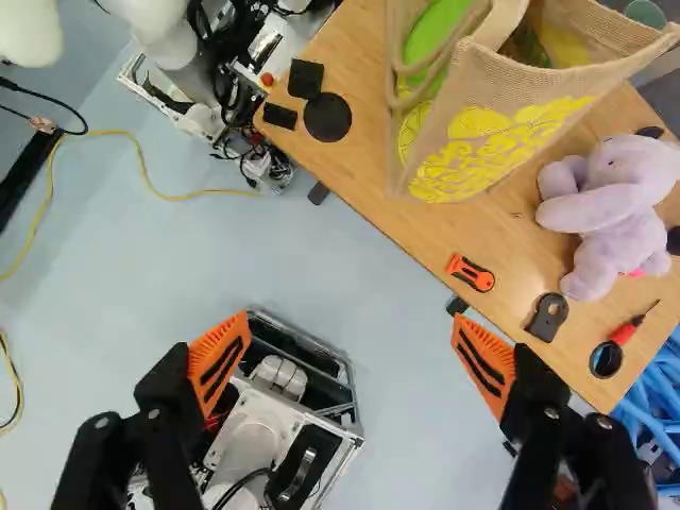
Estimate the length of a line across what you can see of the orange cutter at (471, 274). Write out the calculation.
Physical size ≈ 11.0 cm
Endpoints: (449, 262), (493, 286)
Size in pixels = √((493 - 449)² + (286 - 262)²) = 50 px
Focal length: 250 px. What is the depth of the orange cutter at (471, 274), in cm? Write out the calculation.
Depth = focal length × physical size / size in pixels = 250 × 11.0 / 50 = 55.0 cm
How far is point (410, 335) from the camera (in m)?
1.28
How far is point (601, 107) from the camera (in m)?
0.53
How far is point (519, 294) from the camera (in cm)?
56.6
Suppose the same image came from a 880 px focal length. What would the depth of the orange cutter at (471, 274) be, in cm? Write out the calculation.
Depth = focal length × physical size / size in pixels = 880 × 11.0 / 50 = 193.6 cm
